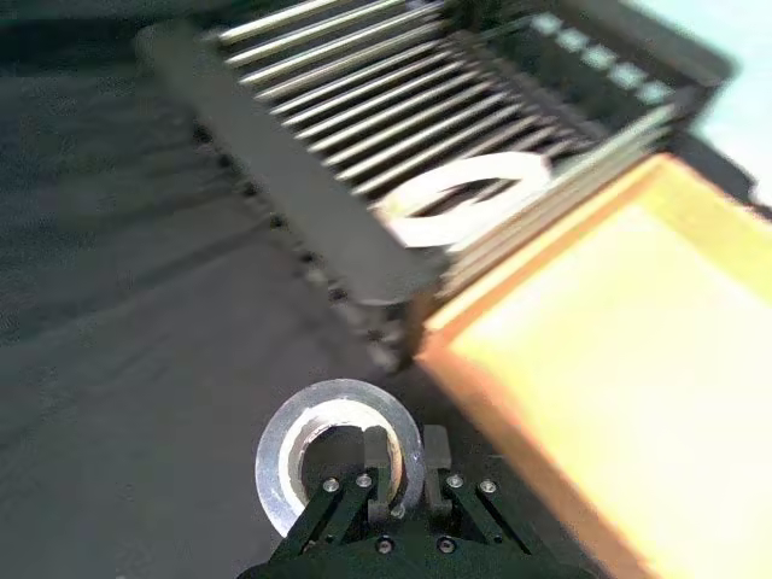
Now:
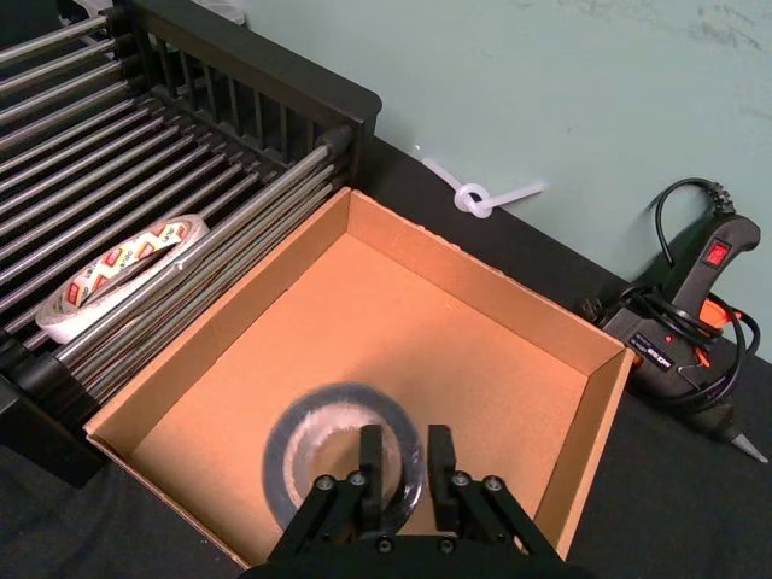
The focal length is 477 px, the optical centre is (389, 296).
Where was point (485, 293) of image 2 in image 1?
out of view
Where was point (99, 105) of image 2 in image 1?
[408, 43]
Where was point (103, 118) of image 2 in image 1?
[409, 55]
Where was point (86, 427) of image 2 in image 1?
[430, 322]
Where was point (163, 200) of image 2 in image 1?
[463, 137]
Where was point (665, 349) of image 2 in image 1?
out of view
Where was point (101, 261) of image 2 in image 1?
[417, 182]
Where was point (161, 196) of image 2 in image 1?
[462, 133]
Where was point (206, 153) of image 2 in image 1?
[500, 102]
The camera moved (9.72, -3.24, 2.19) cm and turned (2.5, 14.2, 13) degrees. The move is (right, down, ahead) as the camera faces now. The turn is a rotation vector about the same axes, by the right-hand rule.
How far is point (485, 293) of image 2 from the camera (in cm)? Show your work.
Match in image 1: out of view, so can't triangulate
Depth by eye ≈ 30.1 cm
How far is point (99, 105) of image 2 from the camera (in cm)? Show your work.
Match in image 1: (408, 43)
Lens distortion: small
With the camera's turn undone = (408, 43) rotated by (-2.5, -14.2, -13) degrees = (234, 76)
Parallax in x = 234 − 99 = 135 px
Pixels from centre = 234 − 389 = -155 px
Depth = (focal length × move right − pixels from centre × move ahead) ÷ parallax = (477 × 9.72 − (-155) × 2.19) ÷ 135 = (4636.44 − (-339.45)) ÷ 135 = 4975.89 ÷ 135 = 36.9 cm
